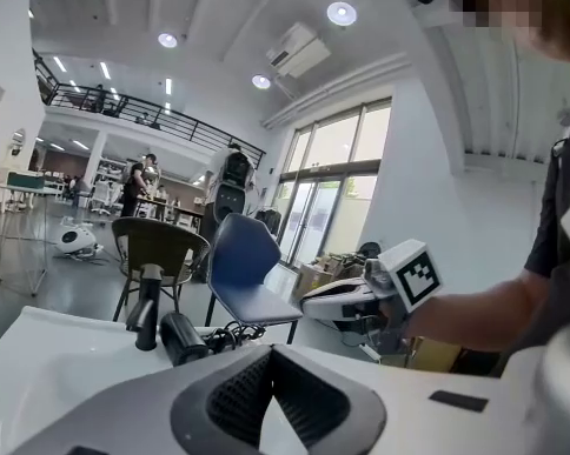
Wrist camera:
Operator: Range to the dryer at x=183, y=338 in feet?
Robot: I'd say 0.8 feet.
Operator: Range to the surface at x=220, y=133 in feet?
Robot: I'd say 16.9 feet.
Operator: Range to the surface at x=181, y=171 in feet?
Robot: I'd say 17.1 feet.
Operator: Range to the surface at x=285, y=119 in feet?
Robot: I'd say 17.4 feet.
Operator: Range to the surface at x=306, y=248 in feet?
Robot: I'd say 13.4 feet.
Operator: Range to the surface at x=252, y=279 in feet?
Robot: I'd say 3.3 feet.
Operator: Where along the depth axis is the surface at x=170, y=289, counting from the camera in feet?
Robot: The camera is 2.6 feet from the surface at x=170, y=289.
Operator: Can you tell if the surface at x=283, y=402 is more than 0.2 feet away from the camera? Yes or no?
Robot: yes
